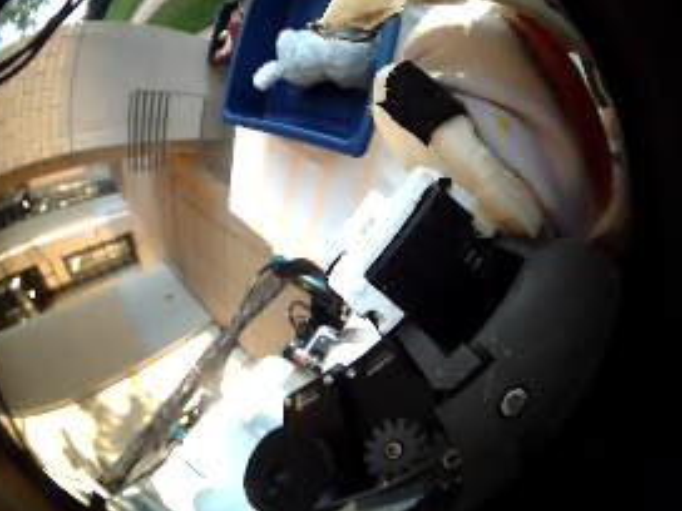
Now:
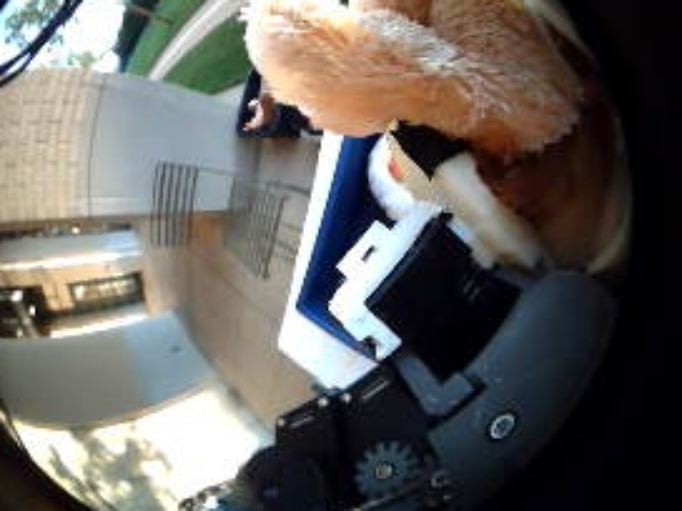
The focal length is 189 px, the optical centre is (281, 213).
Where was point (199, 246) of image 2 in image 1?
[181, 186]
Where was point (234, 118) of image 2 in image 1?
[206, 50]
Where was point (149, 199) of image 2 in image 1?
[128, 128]
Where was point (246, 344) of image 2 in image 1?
[233, 278]
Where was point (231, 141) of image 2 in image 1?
[205, 72]
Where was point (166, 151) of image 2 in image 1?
[142, 83]
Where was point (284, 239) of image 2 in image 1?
hidden
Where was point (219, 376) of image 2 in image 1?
[212, 319]
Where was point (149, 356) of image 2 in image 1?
[145, 308]
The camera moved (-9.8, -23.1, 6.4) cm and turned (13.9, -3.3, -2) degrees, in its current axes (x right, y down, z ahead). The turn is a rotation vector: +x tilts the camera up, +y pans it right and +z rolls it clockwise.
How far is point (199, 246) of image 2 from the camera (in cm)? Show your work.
Same point in image 1: (181, 186)
Lens distortion: too large to triangulate
Depth by eye ≈ 236.9 cm
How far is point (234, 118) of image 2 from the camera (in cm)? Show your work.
Same point in image 1: (206, 50)
Lens distortion: too large to triangulate
Depth by eye ≈ 131.2 cm
